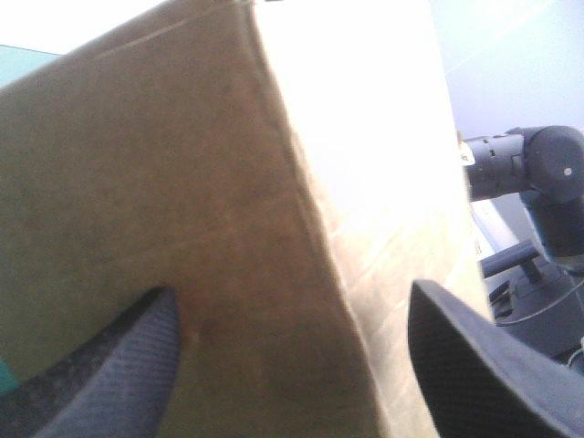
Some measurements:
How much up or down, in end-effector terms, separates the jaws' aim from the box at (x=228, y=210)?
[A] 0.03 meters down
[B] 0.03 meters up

[B]

